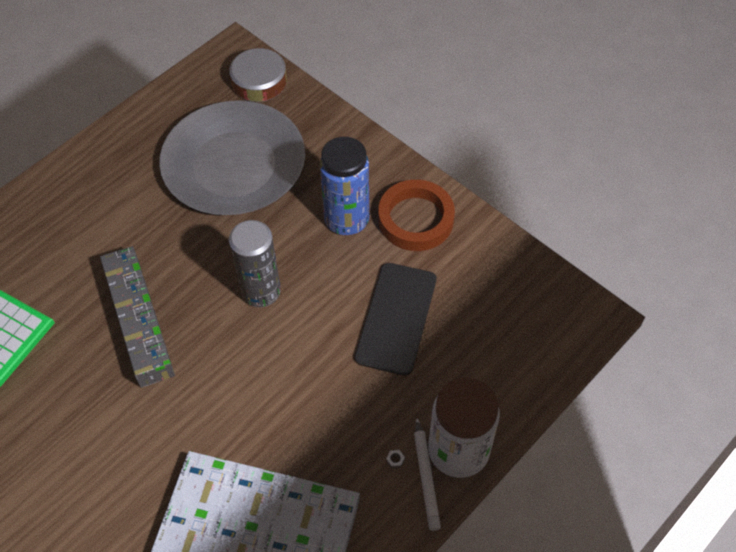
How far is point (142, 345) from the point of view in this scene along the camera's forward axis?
1.224 metres

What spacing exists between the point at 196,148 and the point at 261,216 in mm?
157

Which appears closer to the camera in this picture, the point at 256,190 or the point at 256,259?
the point at 256,259

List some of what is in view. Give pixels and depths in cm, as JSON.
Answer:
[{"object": "phone", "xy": [396, 319], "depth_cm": 127.2}]

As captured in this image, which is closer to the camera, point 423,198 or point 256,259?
point 256,259

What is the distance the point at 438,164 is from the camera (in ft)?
7.818

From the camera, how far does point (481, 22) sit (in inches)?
103.81

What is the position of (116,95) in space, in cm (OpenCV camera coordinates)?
(-65.0, -46.6, 250.9)

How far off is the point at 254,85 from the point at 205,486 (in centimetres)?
61.9

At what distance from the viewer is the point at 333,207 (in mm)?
1296

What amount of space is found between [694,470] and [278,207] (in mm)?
1103

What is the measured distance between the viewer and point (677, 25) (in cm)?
262.5

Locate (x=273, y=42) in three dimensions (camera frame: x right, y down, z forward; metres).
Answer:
(-0.254, -0.626, 2.604)

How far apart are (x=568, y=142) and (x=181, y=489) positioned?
1578 millimetres

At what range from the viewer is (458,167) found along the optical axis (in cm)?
237.8

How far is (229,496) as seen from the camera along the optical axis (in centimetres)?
113.4

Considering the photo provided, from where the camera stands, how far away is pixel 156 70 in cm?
255.6

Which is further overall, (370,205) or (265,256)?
(370,205)
